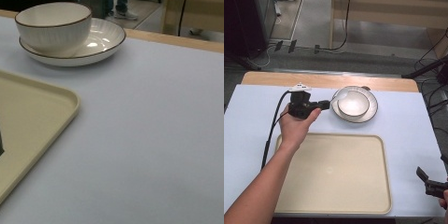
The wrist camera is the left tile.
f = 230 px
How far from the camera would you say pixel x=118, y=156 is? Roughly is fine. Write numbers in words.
Twenty-three centimetres.

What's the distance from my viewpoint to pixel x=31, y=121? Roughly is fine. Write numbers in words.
Twenty-seven centimetres.

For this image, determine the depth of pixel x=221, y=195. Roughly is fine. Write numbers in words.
Twenty centimetres.

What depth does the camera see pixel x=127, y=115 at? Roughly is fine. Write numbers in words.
Twenty-eight centimetres.

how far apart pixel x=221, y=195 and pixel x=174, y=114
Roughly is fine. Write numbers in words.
Eleven centimetres.

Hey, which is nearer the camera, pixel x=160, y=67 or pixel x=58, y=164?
Pixel x=58, y=164.

